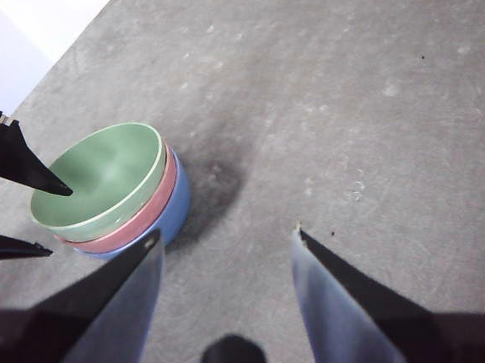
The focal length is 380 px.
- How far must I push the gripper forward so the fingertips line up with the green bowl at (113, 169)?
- 0.325 metres
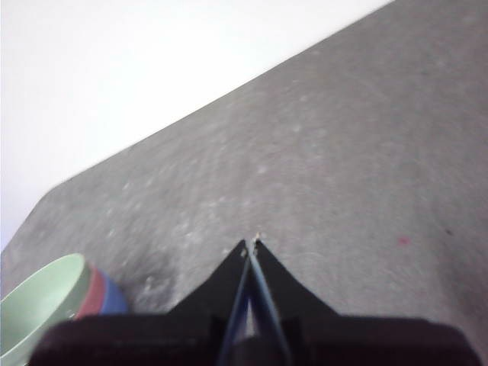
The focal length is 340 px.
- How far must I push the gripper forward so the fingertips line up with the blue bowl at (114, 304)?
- 0.201 metres
